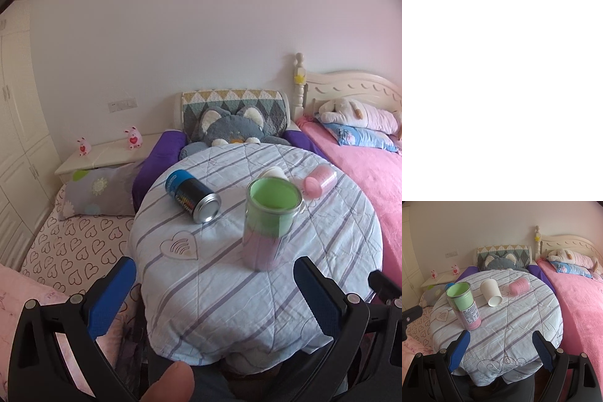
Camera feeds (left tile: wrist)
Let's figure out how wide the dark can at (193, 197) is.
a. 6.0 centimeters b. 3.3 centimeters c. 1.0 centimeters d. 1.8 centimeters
a
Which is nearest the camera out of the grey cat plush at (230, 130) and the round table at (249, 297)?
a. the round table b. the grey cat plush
a
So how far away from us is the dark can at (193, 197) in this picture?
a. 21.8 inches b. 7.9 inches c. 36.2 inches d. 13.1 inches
d
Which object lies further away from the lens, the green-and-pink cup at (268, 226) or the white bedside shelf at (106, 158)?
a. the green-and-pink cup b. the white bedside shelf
b
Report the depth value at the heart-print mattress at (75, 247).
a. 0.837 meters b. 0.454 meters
a
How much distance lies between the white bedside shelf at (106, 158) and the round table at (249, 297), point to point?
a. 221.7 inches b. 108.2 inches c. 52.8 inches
c
